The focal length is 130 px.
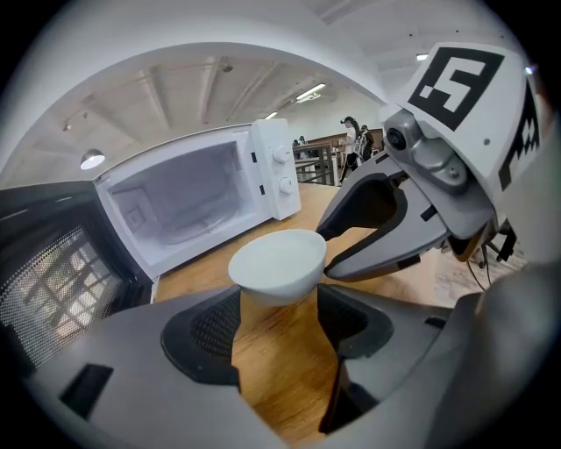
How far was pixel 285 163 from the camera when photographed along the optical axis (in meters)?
0.294

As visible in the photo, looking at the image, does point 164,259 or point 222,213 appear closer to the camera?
point 164,259

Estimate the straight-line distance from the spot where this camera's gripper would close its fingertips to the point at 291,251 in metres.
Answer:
0.029

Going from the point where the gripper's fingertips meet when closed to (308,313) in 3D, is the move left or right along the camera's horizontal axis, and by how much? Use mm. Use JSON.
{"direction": "right", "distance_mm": 29}

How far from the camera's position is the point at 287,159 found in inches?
11.10

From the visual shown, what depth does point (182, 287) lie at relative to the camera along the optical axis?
0.207 metres

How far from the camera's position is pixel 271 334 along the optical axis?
12.7 centimetres

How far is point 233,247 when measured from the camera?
0.975 ft

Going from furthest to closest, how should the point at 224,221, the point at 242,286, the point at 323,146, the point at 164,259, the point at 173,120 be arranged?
the point at 173,120 > the point at 323,146 > the point at 224,221 > the point at 164,259 > the point at 242,286

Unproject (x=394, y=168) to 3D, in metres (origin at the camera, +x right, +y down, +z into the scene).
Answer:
(0.095, -0.045, 0.084)

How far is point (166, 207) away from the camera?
39.2 cm

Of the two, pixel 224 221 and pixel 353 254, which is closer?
pixel 353 254

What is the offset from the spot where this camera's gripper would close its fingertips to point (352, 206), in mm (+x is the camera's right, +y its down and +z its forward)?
(69, -71, 18)

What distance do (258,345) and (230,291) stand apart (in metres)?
0.106

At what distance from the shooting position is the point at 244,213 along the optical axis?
34.0cm

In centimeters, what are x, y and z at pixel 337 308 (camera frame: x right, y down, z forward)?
(3.4, 5.0, 6.6)

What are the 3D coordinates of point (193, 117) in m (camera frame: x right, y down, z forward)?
(-2.959, -3.628, 3.340)

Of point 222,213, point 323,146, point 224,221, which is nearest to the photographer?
point 224,221

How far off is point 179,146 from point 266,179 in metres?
0.193

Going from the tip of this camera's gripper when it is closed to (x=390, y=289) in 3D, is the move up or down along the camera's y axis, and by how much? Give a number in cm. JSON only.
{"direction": "down", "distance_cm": 3.8}

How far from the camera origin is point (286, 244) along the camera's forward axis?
0.126 meters

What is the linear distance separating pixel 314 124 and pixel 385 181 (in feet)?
18.421

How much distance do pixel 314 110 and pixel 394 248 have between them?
5753mm

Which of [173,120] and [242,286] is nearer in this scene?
[242,286]

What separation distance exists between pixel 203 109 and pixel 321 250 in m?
5.154

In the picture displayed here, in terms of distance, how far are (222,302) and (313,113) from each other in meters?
5.791

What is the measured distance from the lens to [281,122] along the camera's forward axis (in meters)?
0.256
